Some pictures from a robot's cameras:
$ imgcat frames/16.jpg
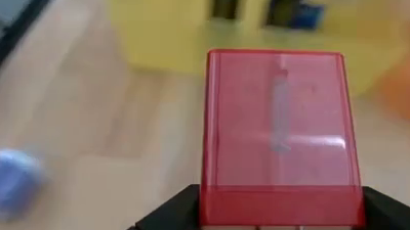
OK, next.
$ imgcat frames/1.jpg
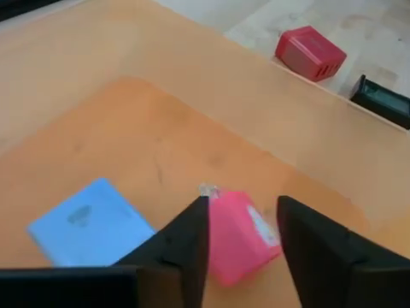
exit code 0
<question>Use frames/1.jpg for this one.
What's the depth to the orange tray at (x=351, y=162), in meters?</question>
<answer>0.188 meters.</answer>
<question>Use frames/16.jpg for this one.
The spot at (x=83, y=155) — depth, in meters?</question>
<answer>0.259 meters.</answer>
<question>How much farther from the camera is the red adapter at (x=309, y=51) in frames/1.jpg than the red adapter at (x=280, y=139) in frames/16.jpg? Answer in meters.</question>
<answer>0.179 meters.</answer>
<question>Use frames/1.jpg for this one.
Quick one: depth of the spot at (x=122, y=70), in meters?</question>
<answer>0.249 meters.</answer>
